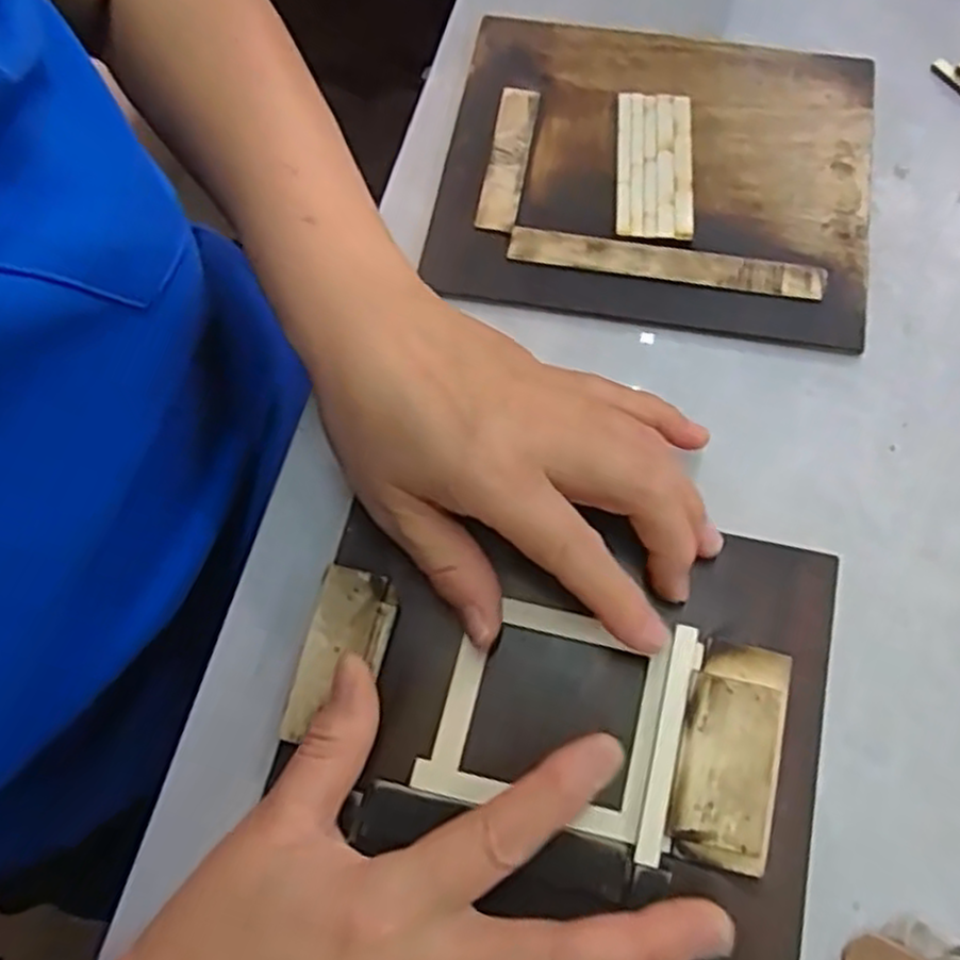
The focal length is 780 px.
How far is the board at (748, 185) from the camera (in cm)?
36.4
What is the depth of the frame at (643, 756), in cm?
27.6
